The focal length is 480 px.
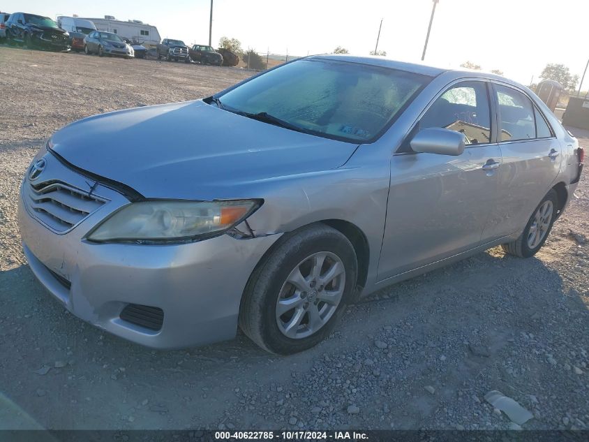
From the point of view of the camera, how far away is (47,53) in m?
23.3

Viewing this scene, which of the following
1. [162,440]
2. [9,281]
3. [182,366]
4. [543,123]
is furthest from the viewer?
[543,123]

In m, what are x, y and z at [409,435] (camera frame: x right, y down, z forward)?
(0.55, 1.03, 2.32)

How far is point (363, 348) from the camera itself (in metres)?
2.94

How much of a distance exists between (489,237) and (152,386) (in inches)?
113

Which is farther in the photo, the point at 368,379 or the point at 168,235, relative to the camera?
the point at 368,379

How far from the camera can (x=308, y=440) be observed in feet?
7.27

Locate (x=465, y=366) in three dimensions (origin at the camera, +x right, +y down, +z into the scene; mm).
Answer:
(1027, 870, 2900)

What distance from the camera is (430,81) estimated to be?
3257 mm

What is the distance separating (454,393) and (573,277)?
244 cm

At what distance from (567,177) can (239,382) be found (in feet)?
12.6

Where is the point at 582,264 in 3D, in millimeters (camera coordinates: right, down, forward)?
(2782, 425, 4674)

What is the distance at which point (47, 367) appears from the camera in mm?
2436

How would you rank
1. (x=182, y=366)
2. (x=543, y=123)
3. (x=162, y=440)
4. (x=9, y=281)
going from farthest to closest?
(x=543, y=123)
(x=9, y=281)
(x=182, y=366)
(x=162, y=440)

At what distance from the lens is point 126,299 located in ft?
7.15

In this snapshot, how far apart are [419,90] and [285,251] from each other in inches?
60.3

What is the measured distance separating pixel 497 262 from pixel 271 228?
10.2 ft

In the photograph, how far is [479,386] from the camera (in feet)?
8.94

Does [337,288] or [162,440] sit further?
[337,288]

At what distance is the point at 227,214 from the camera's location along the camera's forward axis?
7.24ft

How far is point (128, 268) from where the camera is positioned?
6.96 feet

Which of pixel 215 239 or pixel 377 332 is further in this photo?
pixel 377 332

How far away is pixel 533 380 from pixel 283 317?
4.98ft
